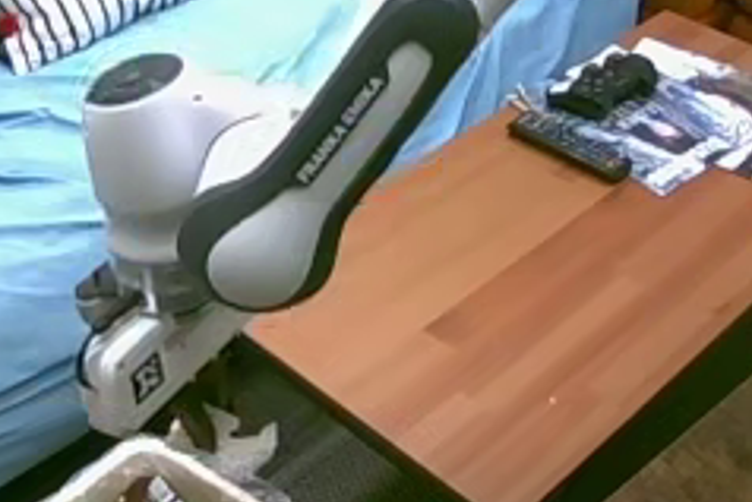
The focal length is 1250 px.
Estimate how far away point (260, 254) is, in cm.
77.9
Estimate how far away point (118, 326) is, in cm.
89.5
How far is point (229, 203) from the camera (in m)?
0.777
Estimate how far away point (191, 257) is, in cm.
80.0
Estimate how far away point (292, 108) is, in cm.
87.0
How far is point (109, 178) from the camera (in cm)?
85.5
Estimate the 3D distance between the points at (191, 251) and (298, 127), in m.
0.111
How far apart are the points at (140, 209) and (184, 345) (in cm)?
13.6
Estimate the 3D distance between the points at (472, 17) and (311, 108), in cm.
11.3
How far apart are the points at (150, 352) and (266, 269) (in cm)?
18.1
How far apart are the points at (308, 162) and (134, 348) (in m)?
0.231
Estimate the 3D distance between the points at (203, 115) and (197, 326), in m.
0.190
